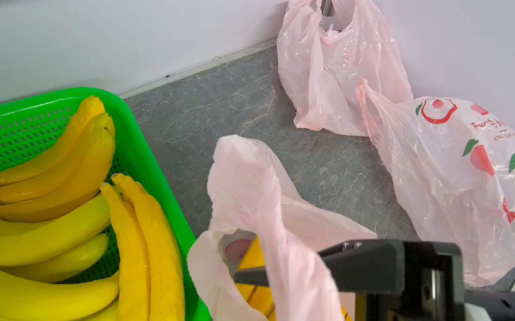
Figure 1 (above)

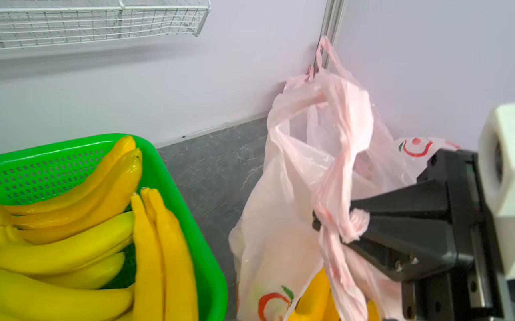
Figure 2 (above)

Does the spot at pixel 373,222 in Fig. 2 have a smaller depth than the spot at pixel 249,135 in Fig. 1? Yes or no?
yes

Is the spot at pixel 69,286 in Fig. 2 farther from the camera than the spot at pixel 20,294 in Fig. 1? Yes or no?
yes

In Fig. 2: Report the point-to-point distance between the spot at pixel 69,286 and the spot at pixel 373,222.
around 38.3 centimetres

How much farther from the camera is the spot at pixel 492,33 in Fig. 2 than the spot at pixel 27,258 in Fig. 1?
13.7 centimetres

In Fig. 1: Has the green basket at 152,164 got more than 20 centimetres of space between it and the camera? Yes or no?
yes

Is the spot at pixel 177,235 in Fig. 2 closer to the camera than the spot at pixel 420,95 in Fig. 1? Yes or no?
yes

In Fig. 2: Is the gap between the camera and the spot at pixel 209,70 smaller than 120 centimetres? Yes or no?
yes

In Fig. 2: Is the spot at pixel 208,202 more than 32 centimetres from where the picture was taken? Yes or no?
yes

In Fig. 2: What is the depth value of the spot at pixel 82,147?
around 49.5 centimetres

